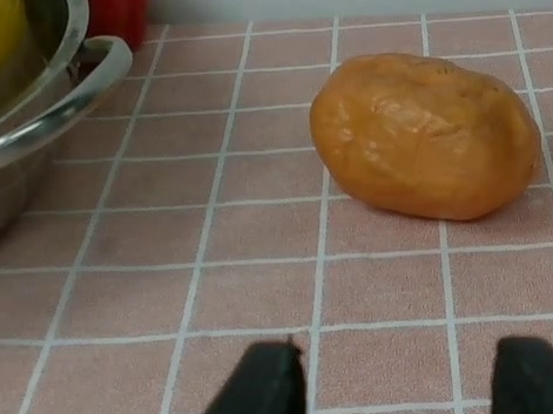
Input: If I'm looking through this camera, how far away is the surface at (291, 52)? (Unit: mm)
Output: ~551 millimetres
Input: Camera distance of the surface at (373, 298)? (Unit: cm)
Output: ~38.3 centimetres
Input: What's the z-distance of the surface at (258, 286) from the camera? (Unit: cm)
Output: ~39.9 centimetres
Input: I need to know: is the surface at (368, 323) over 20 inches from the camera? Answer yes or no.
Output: No
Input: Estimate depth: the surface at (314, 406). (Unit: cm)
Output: ~34.5 centimetres
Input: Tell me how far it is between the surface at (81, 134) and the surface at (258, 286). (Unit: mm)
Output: ~152 millimetres
